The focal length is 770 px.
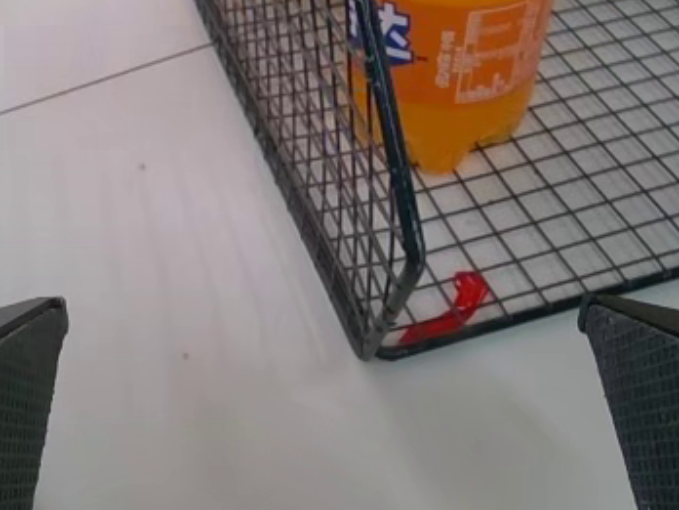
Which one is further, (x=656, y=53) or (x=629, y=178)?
(x=656, y=53)

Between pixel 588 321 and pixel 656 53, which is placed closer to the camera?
pixel 588 321

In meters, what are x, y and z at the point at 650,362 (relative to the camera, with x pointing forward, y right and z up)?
(0.092, 0.035, -0.012)

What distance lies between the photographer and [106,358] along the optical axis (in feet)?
0.717

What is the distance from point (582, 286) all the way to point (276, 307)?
9.1 centimetres

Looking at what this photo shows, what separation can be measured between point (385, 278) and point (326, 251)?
0.158 feet

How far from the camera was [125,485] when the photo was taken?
0.639 feet

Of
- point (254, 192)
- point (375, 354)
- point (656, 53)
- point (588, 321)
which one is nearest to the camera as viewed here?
point (588, 321)

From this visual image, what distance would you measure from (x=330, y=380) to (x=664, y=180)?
0.442ft

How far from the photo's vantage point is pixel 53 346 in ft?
0.316

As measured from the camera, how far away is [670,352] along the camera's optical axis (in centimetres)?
8.8

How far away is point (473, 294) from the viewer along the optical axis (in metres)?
0.234

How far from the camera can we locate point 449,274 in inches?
9.51

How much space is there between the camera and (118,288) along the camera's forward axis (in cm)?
23.4

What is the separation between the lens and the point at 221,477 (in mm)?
198

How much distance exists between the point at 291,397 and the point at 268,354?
1.5 centimetres

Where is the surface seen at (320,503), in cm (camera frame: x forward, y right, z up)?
(19.4, -0.5, -6.2)

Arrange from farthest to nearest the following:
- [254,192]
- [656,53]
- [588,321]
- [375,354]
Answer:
[656,53] → [254,192] → [375,354] → [588,321]

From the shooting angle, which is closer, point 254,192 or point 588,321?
point 588,321

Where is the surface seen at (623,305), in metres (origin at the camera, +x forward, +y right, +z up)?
(0.102, 0.036, -0.006)

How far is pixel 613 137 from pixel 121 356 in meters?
0.184

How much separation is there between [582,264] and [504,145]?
0.056 metres

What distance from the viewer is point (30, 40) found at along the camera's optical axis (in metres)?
0.308
